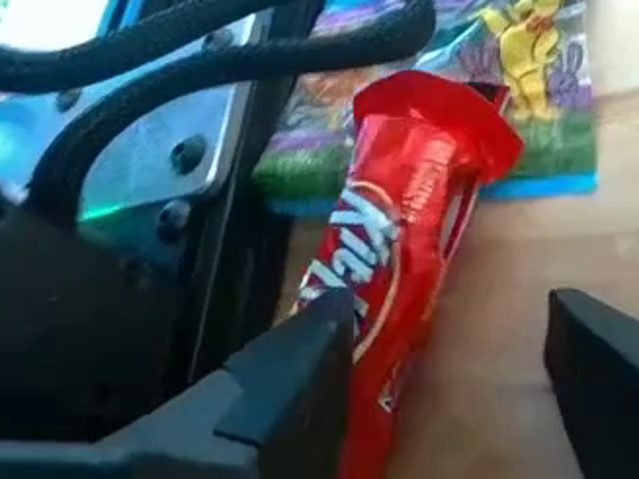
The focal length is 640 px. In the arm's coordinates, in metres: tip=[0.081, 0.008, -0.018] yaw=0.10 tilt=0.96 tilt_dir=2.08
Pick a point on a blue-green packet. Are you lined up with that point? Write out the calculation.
Blue-green packet: pixel (528, 18)
Spot straight below the gripper: (463, 319)
Gap right in the image ≈ 0.018 m
Gap up in the image ≈ 0.060 m
Image right, in the arm's axes = (cos(yaw), sin(yaw)) = (cos(0.10), sin(0.10)) = (0.995, 0.100)
Image up, in the arm's axes = (-sin(yaw), cos(yaw)) = (-0.100, 0.995)
Move = gap right × image right + gap up × image up = 0.018 × (0.995, 0.100) + 0.060 × (-0.100, 0.995) = (0.012, 0.061) m
Target = tip + move = (0.081, 0.008) + (0.012, 0.061) = (0.093, 0.069) m
Distance to move = √(0.012² + 0.061²) = 0.062 m
Lined up (within 0.02 m)? 0.062 ≥ 0.02, so no
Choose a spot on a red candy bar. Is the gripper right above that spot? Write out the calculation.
Red candy bar: pixel (399, 274)
Spot straight below the gripper: (463, 319)
Gap right in the image ≈ -0.005 m
Gap up in the image ≈ 0.004 m
Image right, in the arm's axes = (cos(yaw), sin(yaw)) = (cos(0.10), sin(0.10)) = (0.995, 0.100)
Image up, in the arm's axes = (-sin(yaw), cos(yaw)) = (-0.100, 0.995)
Move = gap right × image right + gap up × image up = -0.005 × (0.995, 0.100) + 0.004 × (-0.100, 0.995) = (-0.005, 0.003) m
Target = tip + move = (0.081, 0.008) + (-0.005, 0.003) = (0.076, 0.011) m
Distance to move = √((-0.005)² + 0.003²) = 0.006 m
Lined up (within 0.02 m)? 0.006 < 0.02, so yes
